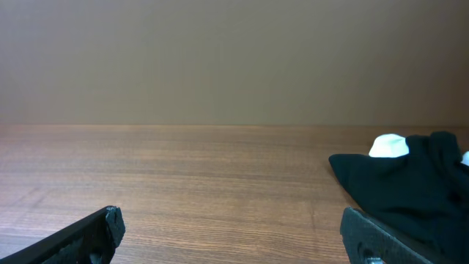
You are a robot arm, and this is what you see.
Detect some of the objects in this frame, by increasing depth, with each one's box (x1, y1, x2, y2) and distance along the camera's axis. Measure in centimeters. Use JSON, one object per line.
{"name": "dark green cloth", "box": [329, 132, 469, 263], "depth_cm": 34.1}
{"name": "white cloth", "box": [369, 133, 469, 166], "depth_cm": 45.4}

